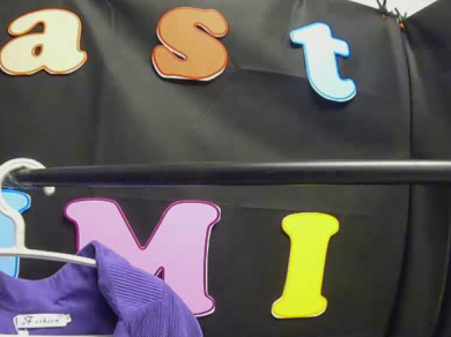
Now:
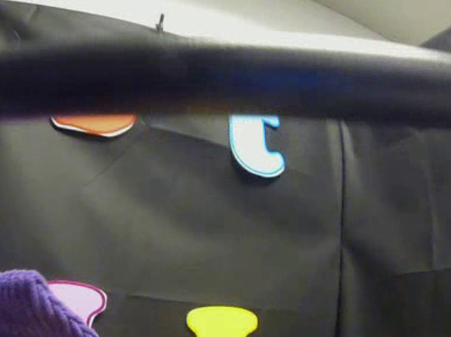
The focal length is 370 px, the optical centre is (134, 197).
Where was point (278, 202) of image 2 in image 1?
[353, 121]
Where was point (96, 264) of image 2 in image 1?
[210, 186]
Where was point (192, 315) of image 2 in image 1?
[286, 220]
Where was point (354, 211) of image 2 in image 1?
[420, 128]
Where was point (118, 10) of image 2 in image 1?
out of view
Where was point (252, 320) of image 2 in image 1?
[335, 223]
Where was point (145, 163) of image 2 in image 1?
[238, 98]
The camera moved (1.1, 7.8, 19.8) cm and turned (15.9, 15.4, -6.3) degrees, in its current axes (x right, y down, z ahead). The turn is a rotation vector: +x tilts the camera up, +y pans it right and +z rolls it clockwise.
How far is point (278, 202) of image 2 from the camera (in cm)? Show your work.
Match in image 1: (353, 121)
Lens distortion: too large to triangulate
Estimated depth ~ 82.1 cm
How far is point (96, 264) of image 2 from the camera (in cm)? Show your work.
Match in image 1: (210, 186)
Lens distortion: too large to triangulate
Estimated depth ~ 64.4 cm
